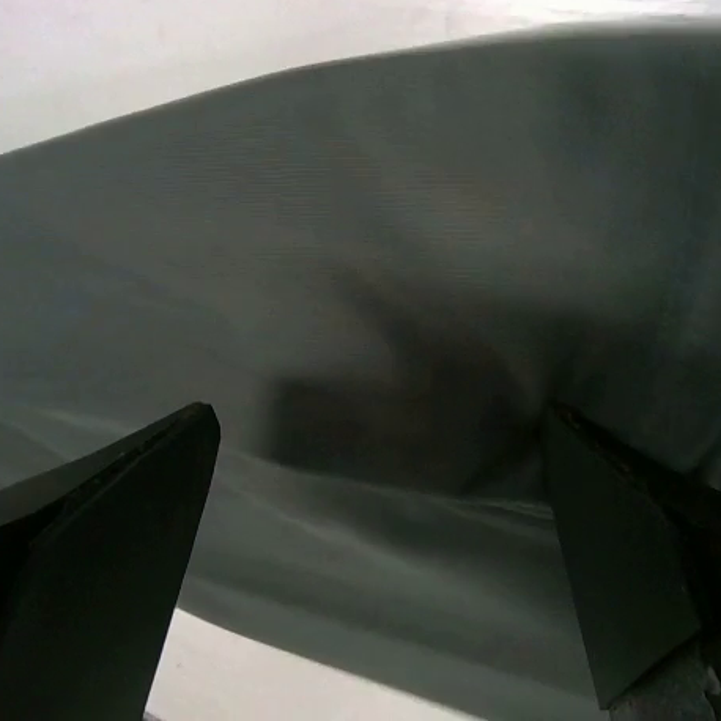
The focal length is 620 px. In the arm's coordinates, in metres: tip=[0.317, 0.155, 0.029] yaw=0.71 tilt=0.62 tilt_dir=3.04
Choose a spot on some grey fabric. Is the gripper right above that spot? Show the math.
Grey fabric: pixel (372, 255)
Going straight down, the gripper lands at: (409, 392)
Gap right in the picture ~ -0.010 m
Gap up in the picture ~ 0.036 m
Picture right, in the arm's axes = (cos(yaw), sin(yaw)) = (cos(0.71), sin(0.71)) = (0.758, 0.652)
Picture up, in the arm's axes = (-sin(yaw), cos(yaw)) = (-0.652, 0.758)
Move = gap right * picture right + gap up * picture up = -0.010 * (0.758, 0.652) + 0.036 * (-0.652, 0.758) = (-0.031, 0.021) m
Goal = tip + move = (0.317, 0.155) + (-0.031, 0.021) = (0.286, 0.176) m
Distance to move = sqrt((-0.031)**2 + 0.021**2) = 0.037 m
Lined up (within 0.02 m)? 0.037 >= 0.02, so no
